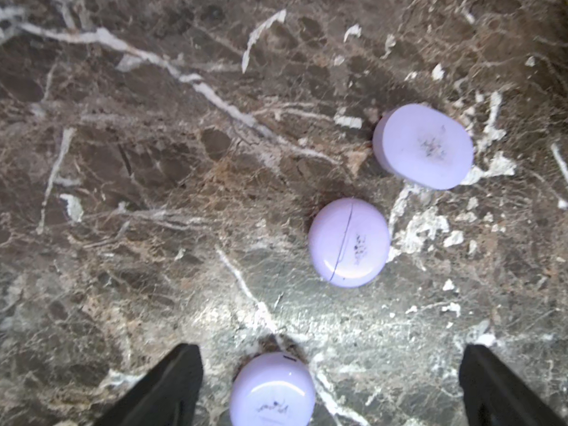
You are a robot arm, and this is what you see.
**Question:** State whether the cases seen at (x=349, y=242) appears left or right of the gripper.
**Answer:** Right

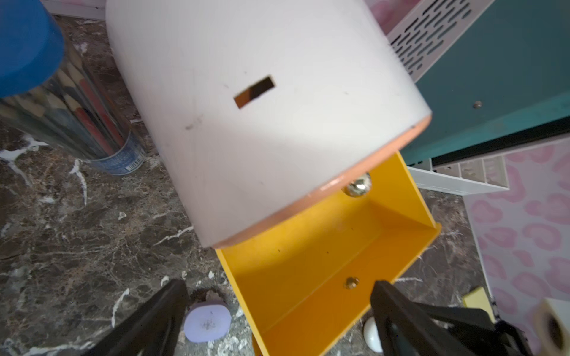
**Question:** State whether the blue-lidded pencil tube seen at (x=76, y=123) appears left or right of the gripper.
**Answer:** Left

